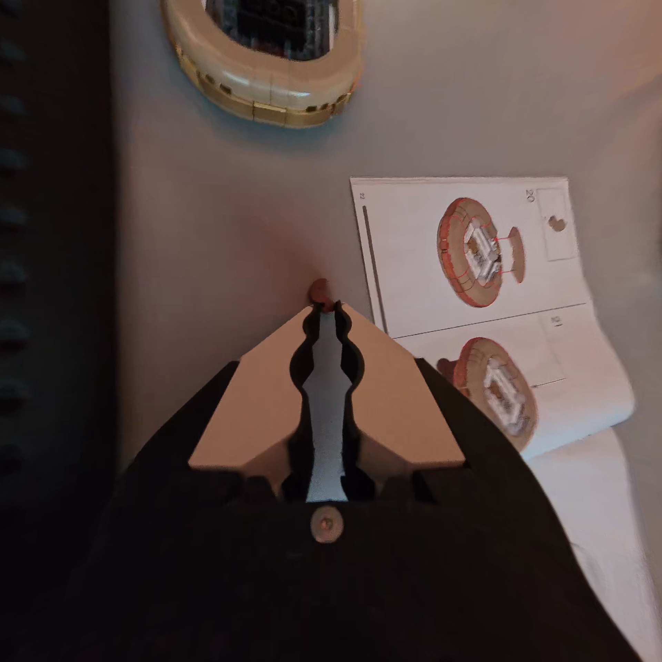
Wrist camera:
(1) Is the gap between the camera and the open booklet seen at (465, 304) smaller than 0.3 m? Return a boolean.
Solution: True
(2) Is the gap between the camera and the spot at pixel (499, 353) smaller than 0.3 m? Return a boolean.
Solution: True
(3) Is the gap between the camera and the grey table seen at (215, 215) smaller than 0.2 m? Return a boolean.
Solution: True
(4) Is the gap between the camera and the spot at pixel (602, 473) smaller than 0.1 m? Return a boolean.
Solution: False
